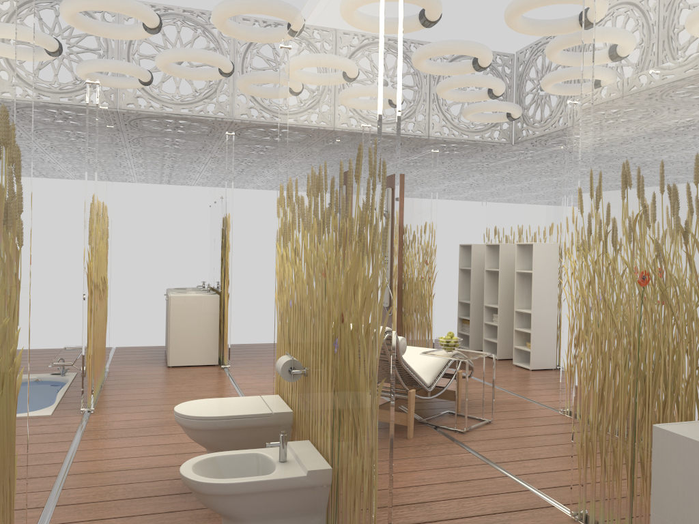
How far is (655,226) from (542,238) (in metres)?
4.94

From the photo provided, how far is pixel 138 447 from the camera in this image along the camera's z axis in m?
3.95

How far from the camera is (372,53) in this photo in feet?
7.16

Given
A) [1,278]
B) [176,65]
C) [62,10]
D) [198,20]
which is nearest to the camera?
[1,278]

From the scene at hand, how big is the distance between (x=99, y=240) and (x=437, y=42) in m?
3.27

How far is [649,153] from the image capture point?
8.40ft

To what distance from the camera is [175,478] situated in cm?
342

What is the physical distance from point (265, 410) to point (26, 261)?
155 cm

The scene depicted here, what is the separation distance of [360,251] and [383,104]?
0.56 meters

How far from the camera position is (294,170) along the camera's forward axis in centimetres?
336

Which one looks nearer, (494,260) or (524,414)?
(524,414)

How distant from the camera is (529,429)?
14.9 feet

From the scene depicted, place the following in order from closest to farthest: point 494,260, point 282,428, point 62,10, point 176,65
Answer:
point 282,428 → point 62,10 → point 176,65 → point 494,260

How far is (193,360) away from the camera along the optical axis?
6.75 m

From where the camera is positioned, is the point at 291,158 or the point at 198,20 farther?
the point at 198,20

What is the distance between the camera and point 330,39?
2719mm

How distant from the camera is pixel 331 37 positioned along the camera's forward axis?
270 cm

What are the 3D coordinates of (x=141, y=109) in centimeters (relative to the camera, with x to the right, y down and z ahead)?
(-228, -167, 665)

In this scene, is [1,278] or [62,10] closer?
[1,278]

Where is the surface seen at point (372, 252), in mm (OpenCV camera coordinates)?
(81, -33, 2146)

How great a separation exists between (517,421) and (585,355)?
2037 mm

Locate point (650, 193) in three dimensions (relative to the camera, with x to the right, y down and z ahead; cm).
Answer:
(127, -29, 255)

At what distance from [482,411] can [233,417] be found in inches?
91.0
